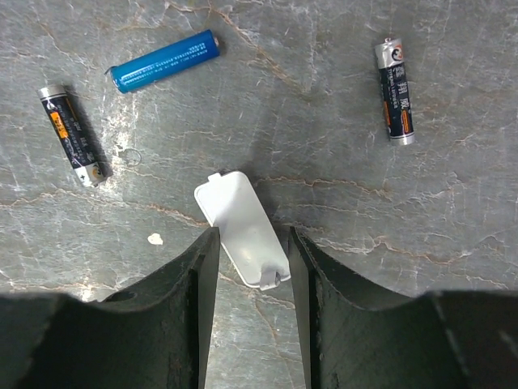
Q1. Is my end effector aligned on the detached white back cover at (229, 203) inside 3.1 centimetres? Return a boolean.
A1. True

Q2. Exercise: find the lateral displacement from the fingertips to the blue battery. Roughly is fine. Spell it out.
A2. Left two centimetres.

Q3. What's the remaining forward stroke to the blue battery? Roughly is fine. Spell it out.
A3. Four centimetres.

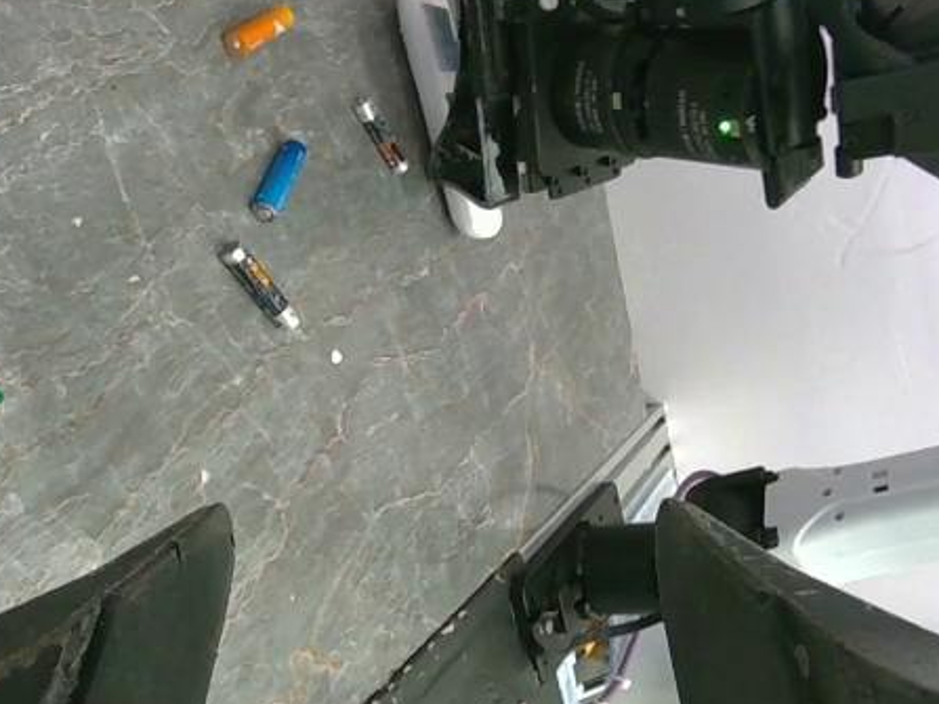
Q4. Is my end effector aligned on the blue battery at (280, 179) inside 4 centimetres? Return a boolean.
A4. False

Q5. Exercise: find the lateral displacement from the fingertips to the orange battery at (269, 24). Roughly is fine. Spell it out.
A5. Left seven centimetres.

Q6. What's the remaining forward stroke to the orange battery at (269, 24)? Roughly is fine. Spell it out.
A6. Twenty-seven centimetres.

